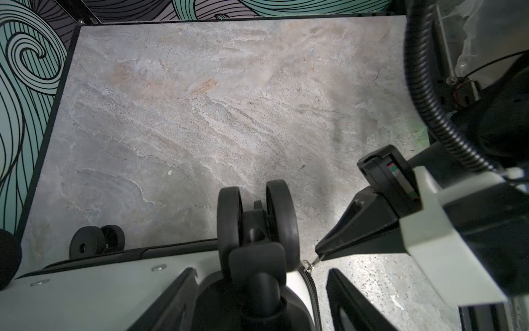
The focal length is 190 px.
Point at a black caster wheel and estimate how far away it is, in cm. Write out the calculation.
Location: (228, 233)
Endpoints: (217, 233), (241, 233)
Span in the image = 241 - 217 = 24 px
Real span: about 1.5 cm
Distance = focal length * real span / span in the image = 190 * 1.5 / 24 = 11.9 cm
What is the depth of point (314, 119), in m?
0.338
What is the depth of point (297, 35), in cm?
38.2
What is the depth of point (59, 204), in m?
0.335
